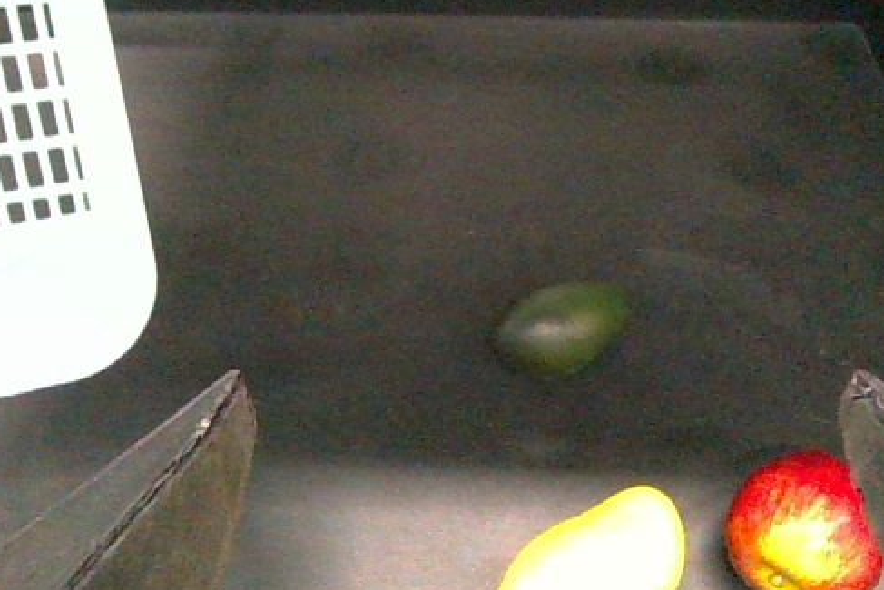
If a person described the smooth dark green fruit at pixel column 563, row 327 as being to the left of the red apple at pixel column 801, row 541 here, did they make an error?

no

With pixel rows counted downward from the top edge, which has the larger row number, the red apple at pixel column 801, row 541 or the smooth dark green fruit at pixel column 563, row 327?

the red apple

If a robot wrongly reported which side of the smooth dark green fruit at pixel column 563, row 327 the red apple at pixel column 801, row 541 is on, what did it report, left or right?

left

